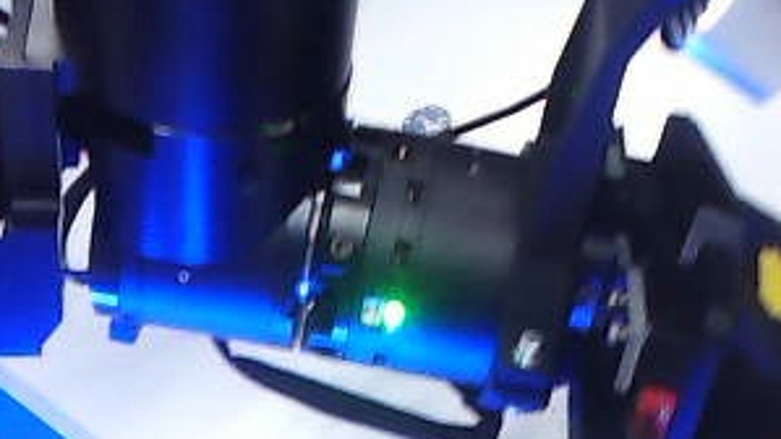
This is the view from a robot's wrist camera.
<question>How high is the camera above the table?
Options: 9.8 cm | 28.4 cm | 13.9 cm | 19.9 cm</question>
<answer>28.4 cm</answer>
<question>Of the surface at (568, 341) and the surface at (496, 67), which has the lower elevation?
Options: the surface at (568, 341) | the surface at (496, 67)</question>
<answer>the surface at (496, 67)</answer>
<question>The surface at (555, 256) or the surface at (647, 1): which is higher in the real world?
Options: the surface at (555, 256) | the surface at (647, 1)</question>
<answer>the surface at (647, 1)</answer>
